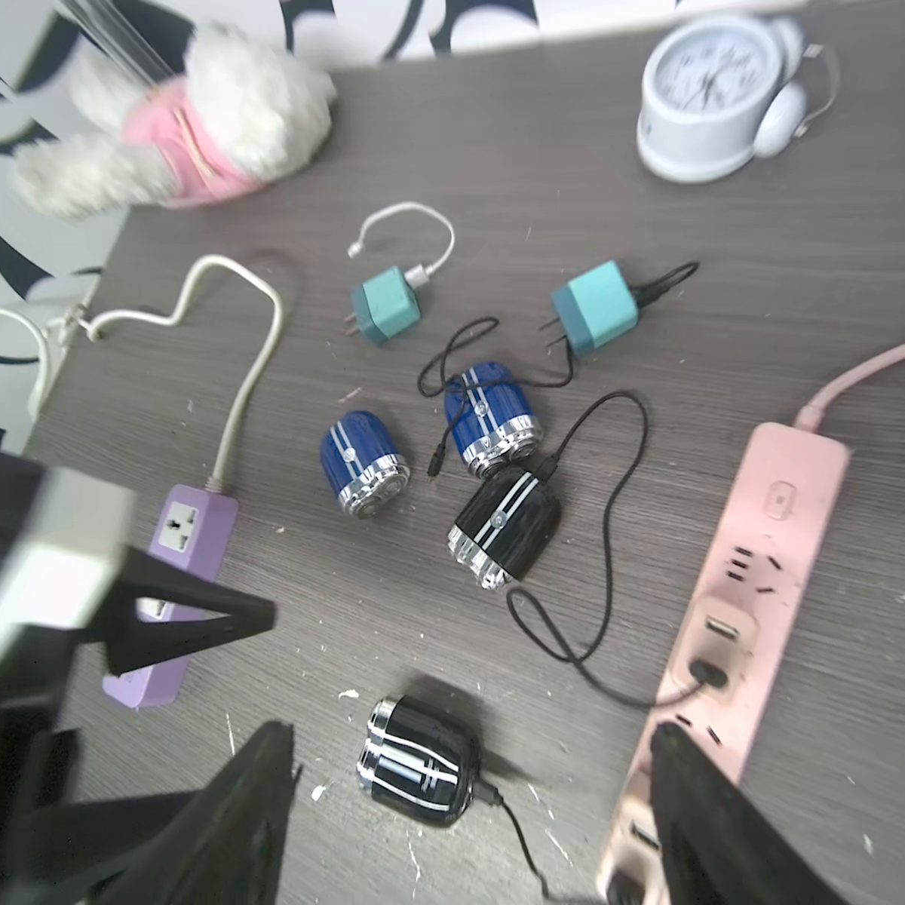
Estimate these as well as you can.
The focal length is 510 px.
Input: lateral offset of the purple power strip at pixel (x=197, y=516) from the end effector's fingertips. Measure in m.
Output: Left by 0.236 metres
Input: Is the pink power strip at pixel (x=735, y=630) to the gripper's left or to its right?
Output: Right
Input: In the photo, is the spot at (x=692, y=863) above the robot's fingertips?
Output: No
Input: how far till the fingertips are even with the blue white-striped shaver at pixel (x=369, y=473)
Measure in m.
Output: Approximately 0.251 metres
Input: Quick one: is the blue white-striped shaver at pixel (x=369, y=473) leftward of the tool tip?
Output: Yes
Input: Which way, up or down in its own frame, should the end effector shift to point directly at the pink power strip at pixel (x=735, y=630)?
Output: Down
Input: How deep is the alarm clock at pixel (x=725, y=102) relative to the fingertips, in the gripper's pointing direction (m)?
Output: Approximately 0.316 metres
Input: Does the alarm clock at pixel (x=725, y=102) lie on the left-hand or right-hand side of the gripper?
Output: Right
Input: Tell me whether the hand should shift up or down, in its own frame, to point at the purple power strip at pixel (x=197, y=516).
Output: Down
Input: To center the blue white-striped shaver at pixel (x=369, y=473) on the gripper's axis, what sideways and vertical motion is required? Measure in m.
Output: Left by 0.086 metres, down by 0.081 metres
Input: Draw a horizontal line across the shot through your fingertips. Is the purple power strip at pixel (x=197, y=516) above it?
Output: Yes
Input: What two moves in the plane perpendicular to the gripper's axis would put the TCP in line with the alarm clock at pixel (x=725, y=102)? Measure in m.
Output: Right by 0.147 metres, up by 0.132 metres
